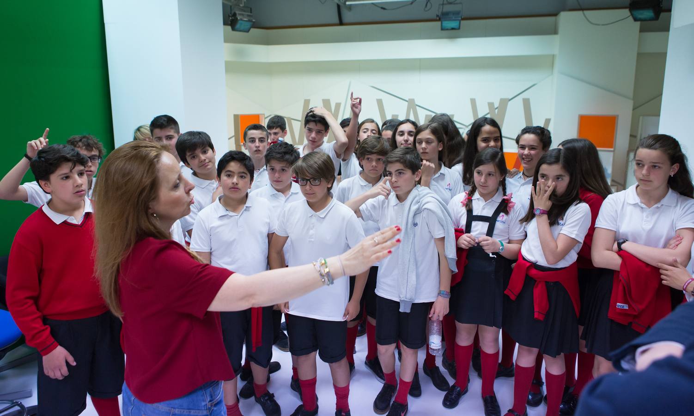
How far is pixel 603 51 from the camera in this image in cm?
659

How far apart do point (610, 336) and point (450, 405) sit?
3.30ft

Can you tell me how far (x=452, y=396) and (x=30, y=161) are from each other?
9.22 feet

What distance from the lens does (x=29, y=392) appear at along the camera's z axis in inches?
111

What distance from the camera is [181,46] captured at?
13.9 feet

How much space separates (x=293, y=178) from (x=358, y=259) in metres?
1.67

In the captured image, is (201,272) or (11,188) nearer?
(201,272)

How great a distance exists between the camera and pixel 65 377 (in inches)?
76.1

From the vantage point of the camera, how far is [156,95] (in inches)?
175

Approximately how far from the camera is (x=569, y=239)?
216cm

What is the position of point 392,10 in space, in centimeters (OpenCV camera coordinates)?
(86, -369, 787)

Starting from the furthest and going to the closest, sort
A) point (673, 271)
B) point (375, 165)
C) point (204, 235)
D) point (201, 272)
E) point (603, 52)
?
point (603, 52) → point (375, 165) → point (204, 235) → point (673, 271) → point (201, 272)

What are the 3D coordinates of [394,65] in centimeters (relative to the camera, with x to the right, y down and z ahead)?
(87, -260, 768)

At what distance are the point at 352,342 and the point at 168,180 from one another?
6.99 ft

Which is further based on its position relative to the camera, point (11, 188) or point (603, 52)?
point (603, 52)

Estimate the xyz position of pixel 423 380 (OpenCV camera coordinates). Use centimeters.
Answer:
(53, 119, 290)

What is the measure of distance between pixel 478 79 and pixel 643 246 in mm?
5929

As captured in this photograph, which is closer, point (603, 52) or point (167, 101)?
point (167, 101)

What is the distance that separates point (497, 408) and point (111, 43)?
492 cm

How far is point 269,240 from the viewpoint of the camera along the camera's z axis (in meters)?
2.49

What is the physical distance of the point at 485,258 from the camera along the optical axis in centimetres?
247

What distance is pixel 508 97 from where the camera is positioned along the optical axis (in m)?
7.28

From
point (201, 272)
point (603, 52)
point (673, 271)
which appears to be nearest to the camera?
point (201, 272)
